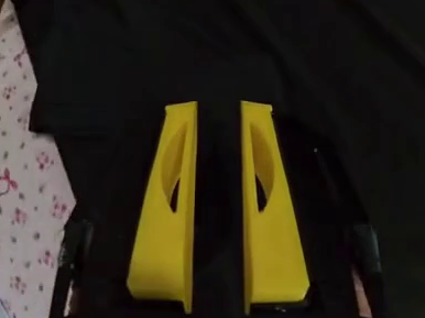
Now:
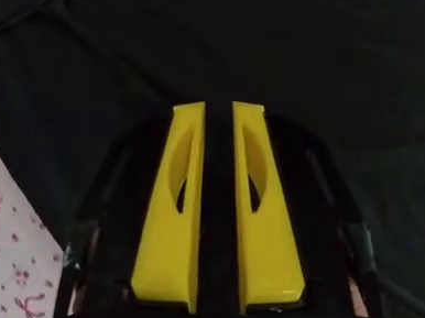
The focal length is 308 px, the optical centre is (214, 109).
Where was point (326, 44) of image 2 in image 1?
out of view
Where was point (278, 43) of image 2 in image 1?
[422, 236]
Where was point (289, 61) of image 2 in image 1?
out of view
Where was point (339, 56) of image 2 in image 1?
out of view
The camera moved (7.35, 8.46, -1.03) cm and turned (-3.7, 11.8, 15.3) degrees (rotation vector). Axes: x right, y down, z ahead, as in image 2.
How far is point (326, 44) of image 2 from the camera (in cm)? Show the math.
Same point in image 1: out of view, so can't triangulate
Depth by eye ≈ 20.9 cm
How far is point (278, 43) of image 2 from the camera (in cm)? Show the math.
Same point in image 1: (422, 236)
Lens distortion: too large to triangulate
Depth by eye ≈ 21.0 cm
